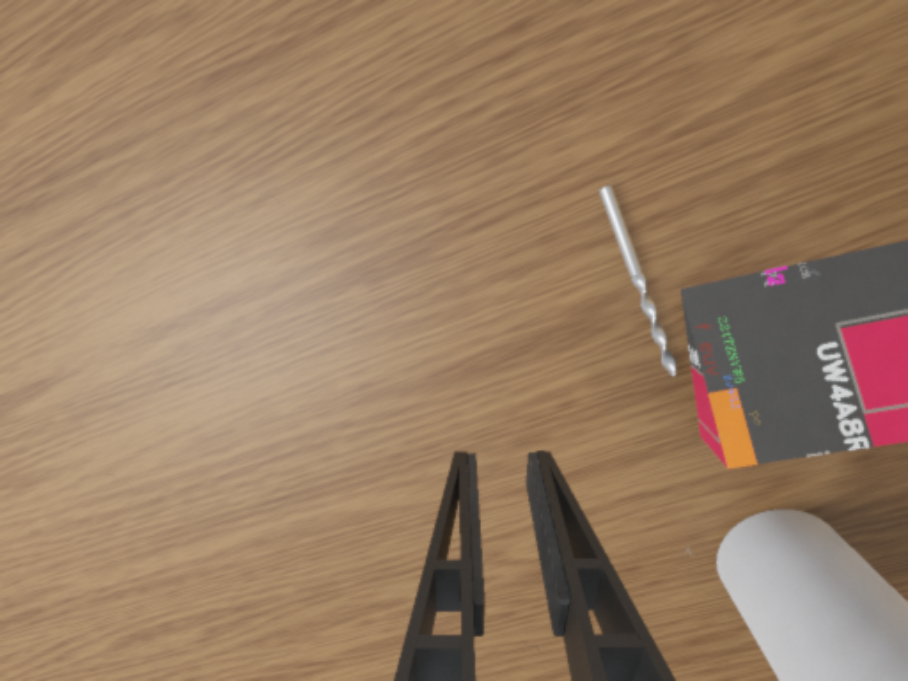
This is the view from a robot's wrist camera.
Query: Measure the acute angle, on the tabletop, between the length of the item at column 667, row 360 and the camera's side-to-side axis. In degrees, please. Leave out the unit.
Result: 66
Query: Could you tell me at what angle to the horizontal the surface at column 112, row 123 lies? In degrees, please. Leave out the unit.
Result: 0
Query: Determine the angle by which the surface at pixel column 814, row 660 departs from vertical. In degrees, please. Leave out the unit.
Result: 0
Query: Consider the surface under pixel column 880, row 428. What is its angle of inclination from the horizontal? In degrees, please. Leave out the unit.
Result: 22
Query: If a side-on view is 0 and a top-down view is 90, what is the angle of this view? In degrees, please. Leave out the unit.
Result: 73
